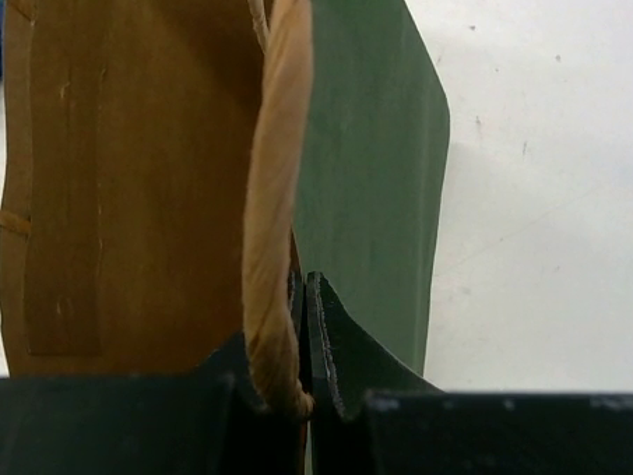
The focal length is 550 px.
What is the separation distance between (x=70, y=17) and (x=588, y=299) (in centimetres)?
39.7

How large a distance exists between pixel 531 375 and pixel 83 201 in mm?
347

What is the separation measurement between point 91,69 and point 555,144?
0.365m

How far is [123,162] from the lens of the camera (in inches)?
7.94

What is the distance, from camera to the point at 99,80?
0.625ft

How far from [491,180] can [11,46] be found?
1.141ft

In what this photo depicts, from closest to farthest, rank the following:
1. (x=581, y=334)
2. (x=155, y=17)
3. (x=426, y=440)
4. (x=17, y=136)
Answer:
(x=426, y=440)
(x=17, y=136)
(x=155, y=17)
(x=581, y=334)

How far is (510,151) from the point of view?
0.431 meters

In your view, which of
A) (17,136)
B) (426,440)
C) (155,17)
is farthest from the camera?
(155,17)

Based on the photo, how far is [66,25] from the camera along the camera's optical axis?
17.6 cm

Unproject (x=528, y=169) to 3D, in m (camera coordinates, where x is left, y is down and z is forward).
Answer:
(-0.166, -0.053, 0.430)

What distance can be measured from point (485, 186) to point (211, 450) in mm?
418

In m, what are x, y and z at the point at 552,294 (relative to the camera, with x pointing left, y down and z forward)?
(-0.179, 0.043, 0.419)

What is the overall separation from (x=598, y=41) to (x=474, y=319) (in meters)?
0.255

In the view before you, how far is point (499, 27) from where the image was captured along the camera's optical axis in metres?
0.443

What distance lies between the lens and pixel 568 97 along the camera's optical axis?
1.447 ft

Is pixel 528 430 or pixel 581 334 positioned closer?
pixel 528 430

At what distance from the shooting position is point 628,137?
1.447ft

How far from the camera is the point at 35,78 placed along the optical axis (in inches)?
6.63

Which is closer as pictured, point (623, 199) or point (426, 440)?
point (426, 440)

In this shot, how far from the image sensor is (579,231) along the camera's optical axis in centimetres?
42.8

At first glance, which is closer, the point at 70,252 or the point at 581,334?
the point at 70,252

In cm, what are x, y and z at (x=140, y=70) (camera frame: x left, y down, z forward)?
(6.7, -6.4, 20.6)
